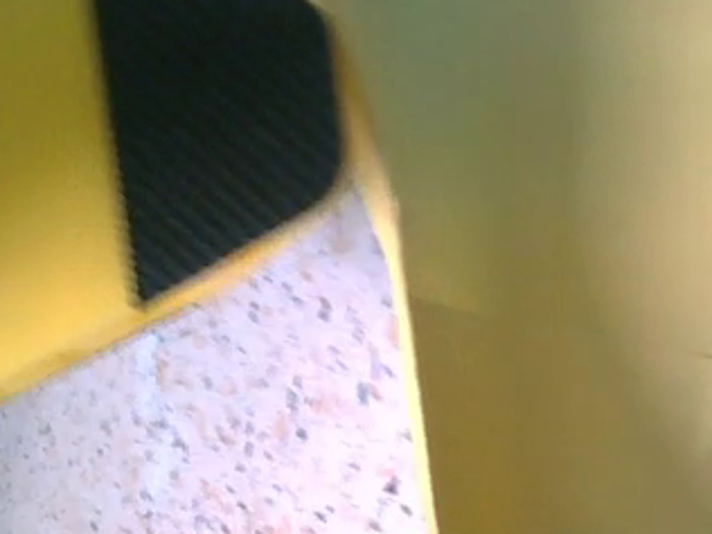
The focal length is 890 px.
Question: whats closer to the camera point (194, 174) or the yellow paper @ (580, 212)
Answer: point (194, 174)

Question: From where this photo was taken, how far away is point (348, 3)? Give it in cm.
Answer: about 13.7 centimeters

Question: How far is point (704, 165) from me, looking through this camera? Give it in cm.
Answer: about 8.5 centimeters

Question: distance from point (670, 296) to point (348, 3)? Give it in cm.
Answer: about 7.3 centimeters

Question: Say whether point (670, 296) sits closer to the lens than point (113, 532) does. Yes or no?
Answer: yes

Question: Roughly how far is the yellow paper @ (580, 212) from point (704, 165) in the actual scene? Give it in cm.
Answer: about 1.5 centimeters

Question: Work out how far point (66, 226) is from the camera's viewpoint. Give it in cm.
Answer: about 7.6 centimeters

